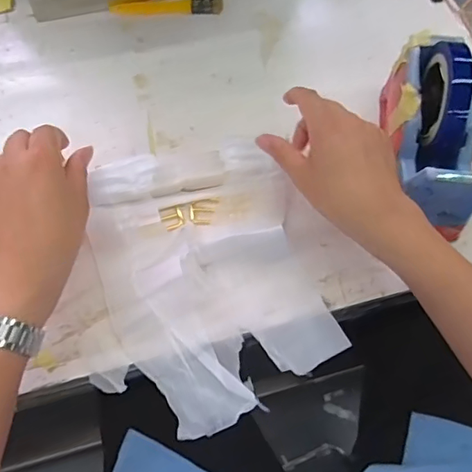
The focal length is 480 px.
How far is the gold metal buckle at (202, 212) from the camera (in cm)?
49.4
